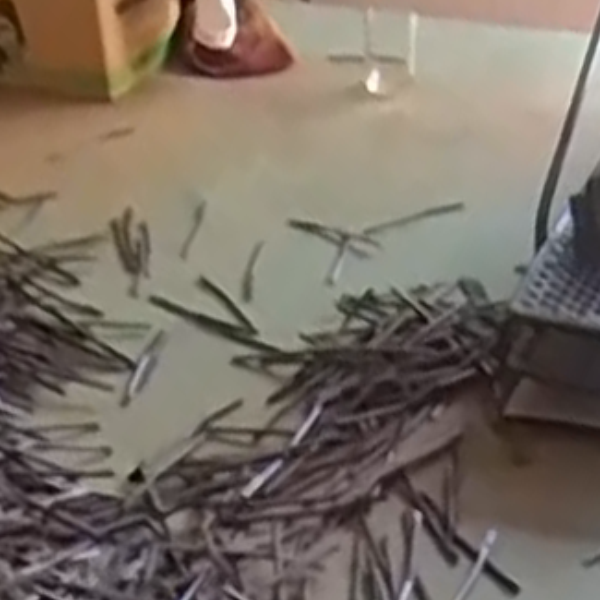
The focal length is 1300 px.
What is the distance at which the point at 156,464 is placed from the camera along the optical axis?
81.4cm

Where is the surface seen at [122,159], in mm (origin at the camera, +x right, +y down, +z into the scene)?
(-163, -129, 1242)

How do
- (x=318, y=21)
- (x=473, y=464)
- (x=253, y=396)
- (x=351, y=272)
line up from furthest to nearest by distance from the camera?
(x=318, y=21), (x=351, y=272), (x=253, y=396), (x=473, y=464)

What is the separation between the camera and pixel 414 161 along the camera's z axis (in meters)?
1.263

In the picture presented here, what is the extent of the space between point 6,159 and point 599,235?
61.8cm

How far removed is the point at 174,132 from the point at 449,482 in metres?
0.641

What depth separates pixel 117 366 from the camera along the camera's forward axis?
92.3 centimetres

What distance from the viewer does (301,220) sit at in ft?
3.664

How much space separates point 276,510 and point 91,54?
0.727m

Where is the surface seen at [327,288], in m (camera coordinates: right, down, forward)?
(0.022, -0.008, 1.009)

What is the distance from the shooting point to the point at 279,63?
4.676 feet

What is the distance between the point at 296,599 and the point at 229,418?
188 mm

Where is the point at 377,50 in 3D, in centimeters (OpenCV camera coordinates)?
(8.4, -26.4, 140.4)

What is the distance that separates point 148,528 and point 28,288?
329mm

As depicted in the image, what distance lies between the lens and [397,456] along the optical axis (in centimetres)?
80.4

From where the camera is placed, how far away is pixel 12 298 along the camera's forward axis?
0.997 metres

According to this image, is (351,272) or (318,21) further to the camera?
(318,21)

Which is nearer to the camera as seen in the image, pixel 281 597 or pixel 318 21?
pixel 281 597

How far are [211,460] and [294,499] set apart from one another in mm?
76

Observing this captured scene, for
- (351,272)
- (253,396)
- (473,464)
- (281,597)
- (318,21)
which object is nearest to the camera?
(281,597)

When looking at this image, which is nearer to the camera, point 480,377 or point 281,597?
point 281,597

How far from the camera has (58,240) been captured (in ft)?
3.612

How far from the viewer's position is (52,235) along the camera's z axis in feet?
3.641
